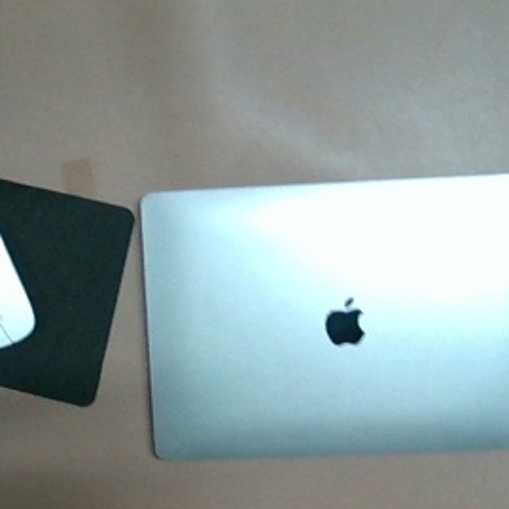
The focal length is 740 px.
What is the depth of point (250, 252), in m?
0.565
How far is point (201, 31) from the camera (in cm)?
55.6
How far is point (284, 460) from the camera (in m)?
0.588
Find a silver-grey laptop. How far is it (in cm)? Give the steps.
Location: (333, 316)
Opposite edges: (340, 183), (353, 452)
Apparent size = sqrt((353 - 340)^2 + (452 - 183)^2) = 269 px
Real size: about 20.9 cm
Depth = focal length * real size / apparent size = 740 * 20.9 / 269 = 57.5 cm
